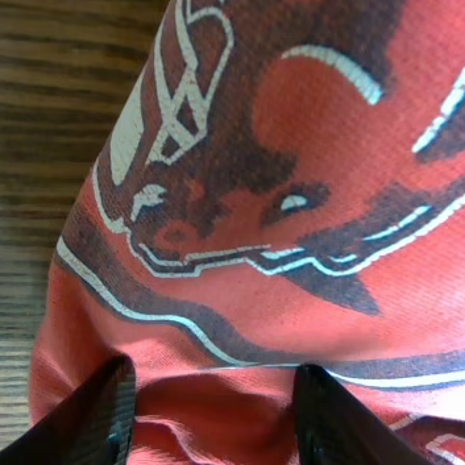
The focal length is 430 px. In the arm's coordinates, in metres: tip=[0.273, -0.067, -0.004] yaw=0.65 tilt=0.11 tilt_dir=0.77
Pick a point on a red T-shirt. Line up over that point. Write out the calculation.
Red T-shirt: at (355, 208)
Spot straight below the gripper: (213, 380)
Gap right in the picture ≈ 0.022 m
Gap up in the picture ≈ 0.044 m
Picture right, in the arm's axes = (cos(yaw), sin(yaw)) = (cos(0.65), sin(0.65)) = (0.796, 0.605)
Picture up, in the arm's axes = (-sin(yaw), cos(yaw)) = (-0.605, 0.796)
Move = gap right * picture right + gap up * picture up = 0.022 * (0.796, 0.605) + 0.044 * (-0.605, 0.796) = (-0.009, 0.048) m
New position = tip + move = (0.273, -0.067) + (-0.009, 0.048) = (0.264, -0.019) m
Distance to move = sqrt((-0.009)^2 + 0.048^2) = 0.049 m
Lined up to begin with (within 0.02 m)? 0.049 >= 0.02, so no
